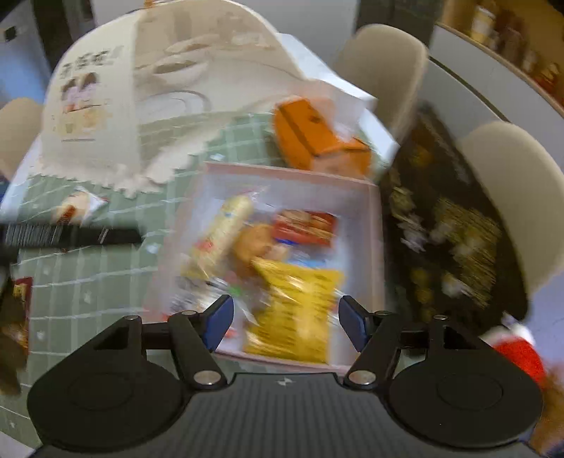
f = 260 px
Prompt: Where in the image can you see a red packet?
Response: (305, 227)

Prompt: From the camera, how far is pixel (308, 174) (metres)? Answer in a sentence.
Response: Its depth is about 0.274 meters.

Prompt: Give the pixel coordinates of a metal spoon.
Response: I don't see a metal spoon.

